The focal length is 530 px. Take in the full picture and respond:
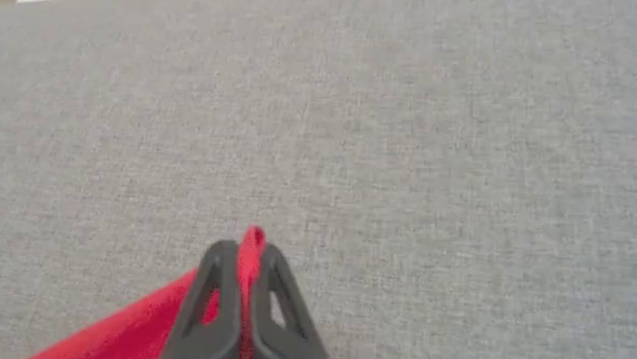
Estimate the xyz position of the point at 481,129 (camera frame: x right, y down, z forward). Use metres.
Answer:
(0.060, -0.019, 0.215)

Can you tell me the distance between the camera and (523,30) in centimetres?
24.8

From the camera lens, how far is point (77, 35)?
29.4 centimetres

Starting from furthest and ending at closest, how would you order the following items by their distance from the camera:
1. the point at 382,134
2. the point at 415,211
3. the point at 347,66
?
1. the point at 347,66
2. the point at 382,134
3. the point at 415,211

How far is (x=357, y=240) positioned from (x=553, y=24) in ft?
0.44

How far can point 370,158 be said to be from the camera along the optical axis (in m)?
0.21

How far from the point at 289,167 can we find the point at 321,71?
2.15 inches

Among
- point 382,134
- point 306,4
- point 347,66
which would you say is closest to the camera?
point 382,134

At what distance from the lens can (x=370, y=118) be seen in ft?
0.74

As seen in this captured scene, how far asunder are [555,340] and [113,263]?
0.490ft

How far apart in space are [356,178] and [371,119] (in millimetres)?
30

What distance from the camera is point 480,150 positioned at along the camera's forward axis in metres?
0.21

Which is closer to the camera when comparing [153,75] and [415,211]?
[415,211]

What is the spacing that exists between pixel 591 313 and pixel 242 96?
0.15 meters

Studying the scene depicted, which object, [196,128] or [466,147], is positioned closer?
[466,147]

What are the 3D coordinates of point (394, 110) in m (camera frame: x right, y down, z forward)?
(0.030, -0.027, 0.226)

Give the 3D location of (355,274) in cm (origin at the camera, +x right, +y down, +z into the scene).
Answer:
(1.2, 3.2, 18.3)

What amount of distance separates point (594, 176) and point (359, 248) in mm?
82

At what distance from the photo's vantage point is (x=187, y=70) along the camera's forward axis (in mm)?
258

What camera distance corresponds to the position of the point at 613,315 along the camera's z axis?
16.9 cm

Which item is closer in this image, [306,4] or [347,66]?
[347,66]

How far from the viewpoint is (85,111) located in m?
0.25

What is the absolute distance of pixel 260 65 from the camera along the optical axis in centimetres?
25.4
